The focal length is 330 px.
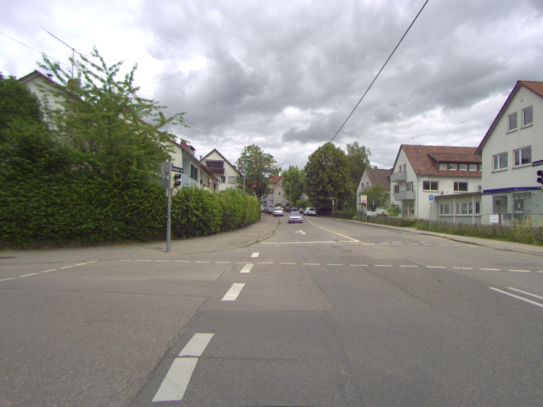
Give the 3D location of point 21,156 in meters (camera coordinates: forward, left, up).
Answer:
(13.59, 9.87, 1.80)

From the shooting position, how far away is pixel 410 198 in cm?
4431

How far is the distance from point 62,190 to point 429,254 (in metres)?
14.3

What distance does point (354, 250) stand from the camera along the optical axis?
12578 millimetres

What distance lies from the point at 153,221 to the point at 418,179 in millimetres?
37045

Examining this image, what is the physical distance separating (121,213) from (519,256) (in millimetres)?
15811

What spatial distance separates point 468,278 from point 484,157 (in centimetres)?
2500

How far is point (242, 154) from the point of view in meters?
62.8

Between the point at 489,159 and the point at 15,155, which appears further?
the point at 489,159

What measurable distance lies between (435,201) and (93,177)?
134 ft

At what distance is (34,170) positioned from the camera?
44.4ft

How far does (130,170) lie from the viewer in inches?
617

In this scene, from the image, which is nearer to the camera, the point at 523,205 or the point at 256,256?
the point at 256,256

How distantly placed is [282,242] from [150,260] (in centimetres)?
717

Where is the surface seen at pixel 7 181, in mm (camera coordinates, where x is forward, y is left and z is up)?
(13223, 10155, 821)

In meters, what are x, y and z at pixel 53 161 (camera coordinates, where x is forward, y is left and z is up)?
(13.96, 8.90, 1.66)

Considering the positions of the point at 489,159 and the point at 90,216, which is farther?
the point at 489,159

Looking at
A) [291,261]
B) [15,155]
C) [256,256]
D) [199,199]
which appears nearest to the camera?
[291,261]

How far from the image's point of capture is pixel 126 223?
51.6ft

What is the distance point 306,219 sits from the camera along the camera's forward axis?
4015 cm

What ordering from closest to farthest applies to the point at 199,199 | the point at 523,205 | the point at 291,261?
the point at 291,261 < the point at 199,199 < the point at 523,205

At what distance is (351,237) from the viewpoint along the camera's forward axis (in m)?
18.0

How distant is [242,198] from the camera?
25659mm
